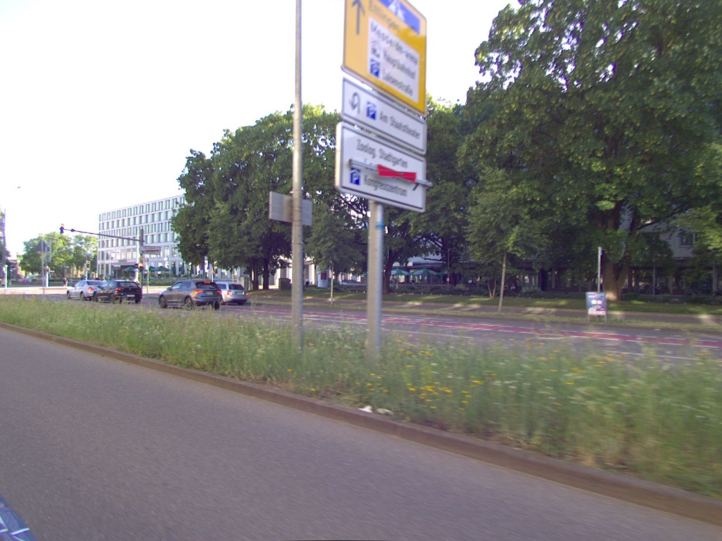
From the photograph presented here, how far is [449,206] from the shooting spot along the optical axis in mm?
27002

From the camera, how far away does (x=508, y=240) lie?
2068cm

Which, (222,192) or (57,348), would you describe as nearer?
(57,348)

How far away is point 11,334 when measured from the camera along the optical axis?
11286 millimetres

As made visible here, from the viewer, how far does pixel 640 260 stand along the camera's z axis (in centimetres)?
2358

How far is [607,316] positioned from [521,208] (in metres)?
9.23

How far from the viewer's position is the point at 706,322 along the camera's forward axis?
18.6m

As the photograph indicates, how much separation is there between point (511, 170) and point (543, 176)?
540cm

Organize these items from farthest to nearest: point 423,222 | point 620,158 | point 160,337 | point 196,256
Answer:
point 196,256 > point 423,222 > point 620,158 > point 160,337

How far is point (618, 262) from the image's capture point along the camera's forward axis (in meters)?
25.2

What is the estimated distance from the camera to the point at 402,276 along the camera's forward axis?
63.2 m

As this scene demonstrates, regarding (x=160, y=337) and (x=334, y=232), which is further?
(x=334, y=232)

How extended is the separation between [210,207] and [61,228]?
496 inches

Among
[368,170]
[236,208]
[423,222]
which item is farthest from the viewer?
[236,208]

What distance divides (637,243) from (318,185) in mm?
17635

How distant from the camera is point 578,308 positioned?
23.6 m

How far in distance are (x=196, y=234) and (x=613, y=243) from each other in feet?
102

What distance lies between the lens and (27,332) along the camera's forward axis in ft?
35.7

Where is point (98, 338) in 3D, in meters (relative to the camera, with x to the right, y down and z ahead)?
(-5.31, 1.34, 8.87)

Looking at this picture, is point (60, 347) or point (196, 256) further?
point (196, 256)

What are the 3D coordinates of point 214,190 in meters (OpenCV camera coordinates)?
(-12.62, -6.66, 38.12)

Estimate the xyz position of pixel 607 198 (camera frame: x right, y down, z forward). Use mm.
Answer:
(12350, -3520, 23181)

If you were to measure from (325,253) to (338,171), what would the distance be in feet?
70.4
